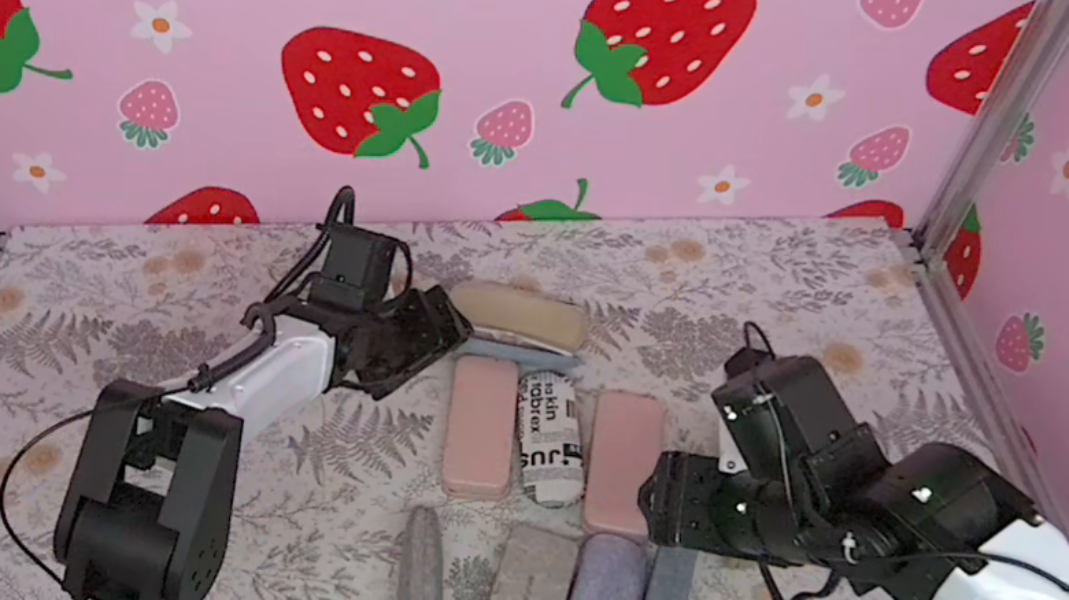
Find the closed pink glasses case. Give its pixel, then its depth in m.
(481, 408), 1.062 m
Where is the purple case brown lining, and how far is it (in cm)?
(606, 599), 90.3 cm
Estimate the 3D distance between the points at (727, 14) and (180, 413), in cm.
74.1
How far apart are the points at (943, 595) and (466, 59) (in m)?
0.75
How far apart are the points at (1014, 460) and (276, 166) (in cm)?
88.4
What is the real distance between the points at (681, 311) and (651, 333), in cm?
5.5
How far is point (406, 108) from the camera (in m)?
1.14
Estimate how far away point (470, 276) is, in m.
1.21
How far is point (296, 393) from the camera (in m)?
0.76
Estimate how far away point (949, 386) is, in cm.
110.6
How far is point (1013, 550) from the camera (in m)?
0.50
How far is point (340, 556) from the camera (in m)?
0.97
